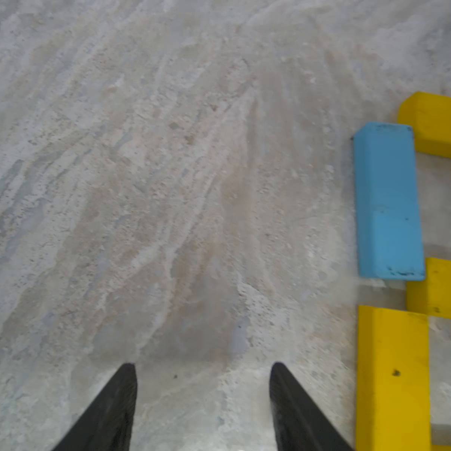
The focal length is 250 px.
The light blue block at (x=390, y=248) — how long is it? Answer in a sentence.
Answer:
The length of the light blue block at (x=390, y=248) is about 8.6 centimetres.
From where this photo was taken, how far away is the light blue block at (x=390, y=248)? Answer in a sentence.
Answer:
The light blue block at (x=390, y=248) has a depth from the camera of 14.0 centimetres.
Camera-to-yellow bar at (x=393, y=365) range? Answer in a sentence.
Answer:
The yellow bar at (x=393, y=365) appears at a camera distance of 13.1 centimetres.
